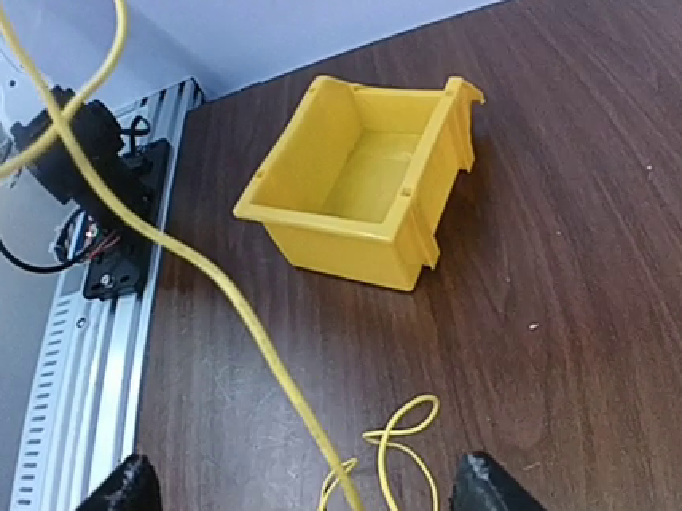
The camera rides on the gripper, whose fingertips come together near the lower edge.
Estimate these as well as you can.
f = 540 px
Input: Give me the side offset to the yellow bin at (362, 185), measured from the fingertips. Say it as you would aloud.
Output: forty-nine millimetres right
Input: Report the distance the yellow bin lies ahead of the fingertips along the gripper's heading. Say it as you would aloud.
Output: three hundred thirty-seven millimetres
